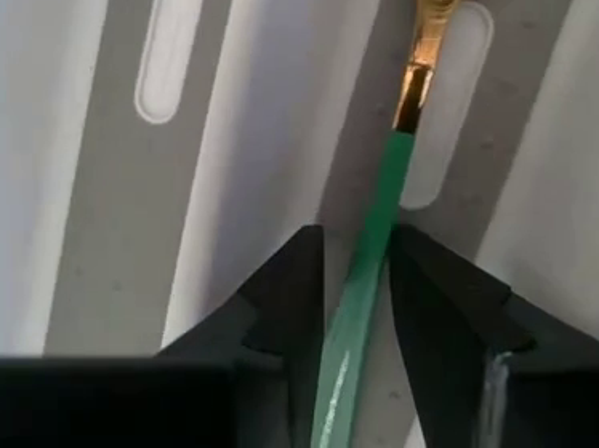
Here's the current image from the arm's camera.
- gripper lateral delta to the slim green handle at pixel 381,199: Right: 3 mm.
